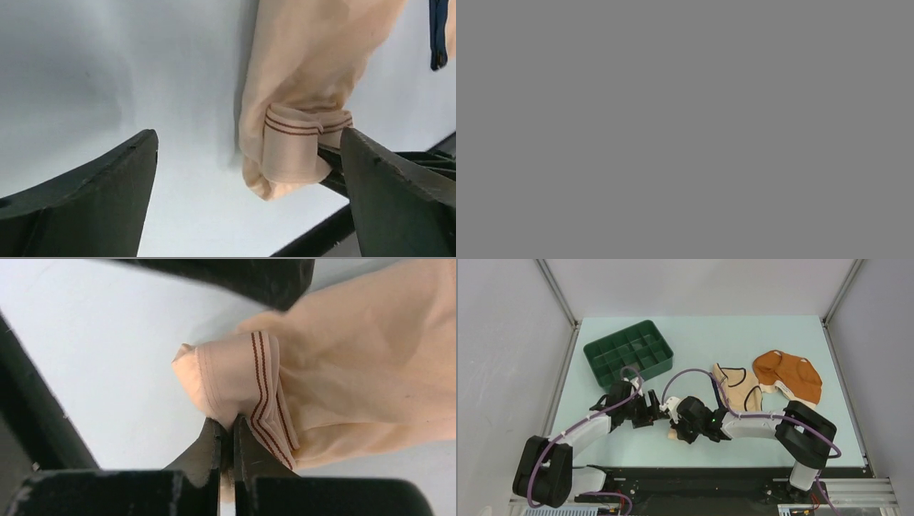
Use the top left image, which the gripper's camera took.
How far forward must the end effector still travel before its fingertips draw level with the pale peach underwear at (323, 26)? 7 centimetres
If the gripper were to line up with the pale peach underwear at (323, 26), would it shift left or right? right
